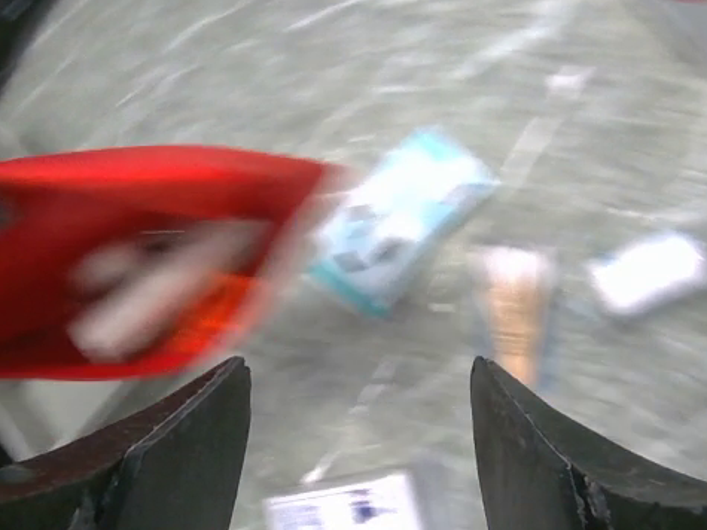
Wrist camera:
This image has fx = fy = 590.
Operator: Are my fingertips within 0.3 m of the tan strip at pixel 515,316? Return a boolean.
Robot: true
